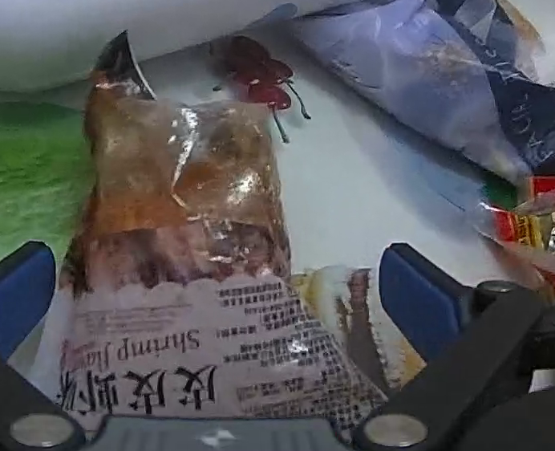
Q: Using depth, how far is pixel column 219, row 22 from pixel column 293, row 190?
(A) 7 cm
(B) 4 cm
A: (A) 7 cm
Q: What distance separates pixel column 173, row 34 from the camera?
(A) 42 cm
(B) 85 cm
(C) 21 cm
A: (C) 21 cm
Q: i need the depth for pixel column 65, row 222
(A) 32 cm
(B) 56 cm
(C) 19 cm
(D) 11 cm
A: (C) 19 cm
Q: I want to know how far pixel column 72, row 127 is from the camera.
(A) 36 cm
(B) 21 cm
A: (B) 21 cm
